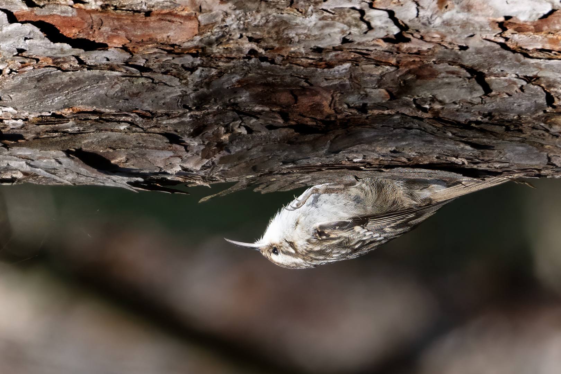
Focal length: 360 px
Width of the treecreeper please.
0.033 m.

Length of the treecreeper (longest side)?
0.123 m.

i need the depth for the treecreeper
0.153 m.

